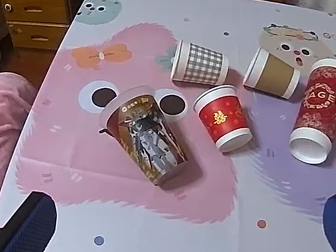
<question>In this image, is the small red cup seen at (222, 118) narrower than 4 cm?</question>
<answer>No.</answer>
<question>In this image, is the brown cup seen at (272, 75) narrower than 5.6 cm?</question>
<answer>No.</answer>
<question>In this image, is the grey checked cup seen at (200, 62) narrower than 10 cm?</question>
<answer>Yes.</answer>
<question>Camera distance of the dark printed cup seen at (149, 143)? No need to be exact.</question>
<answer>About 45 cm.</answer>
